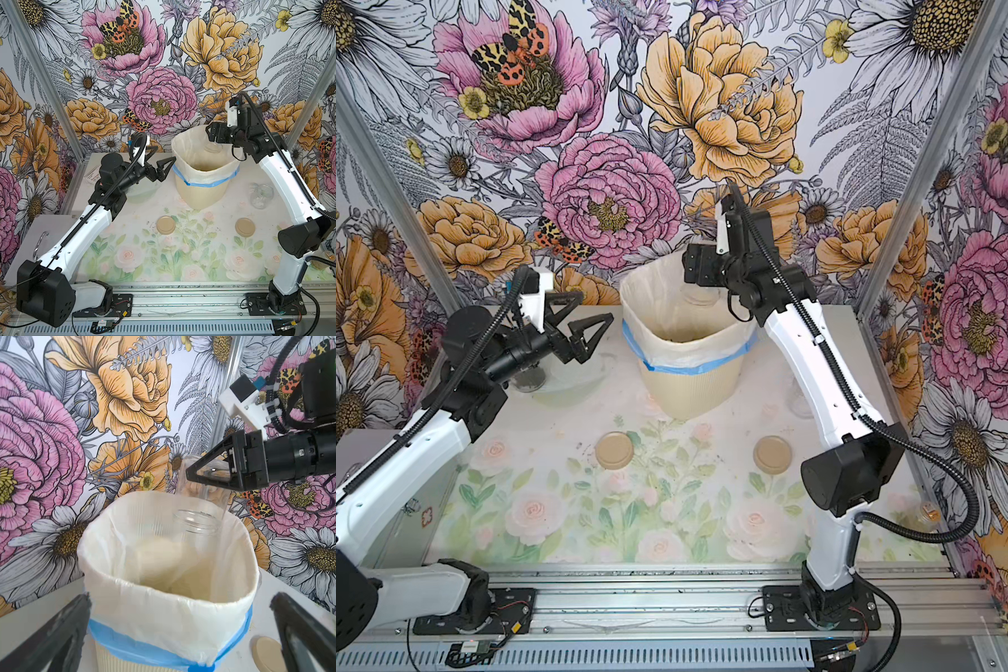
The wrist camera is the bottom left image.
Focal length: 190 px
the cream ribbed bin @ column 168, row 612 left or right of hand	Left.
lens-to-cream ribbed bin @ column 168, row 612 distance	0.198 m.
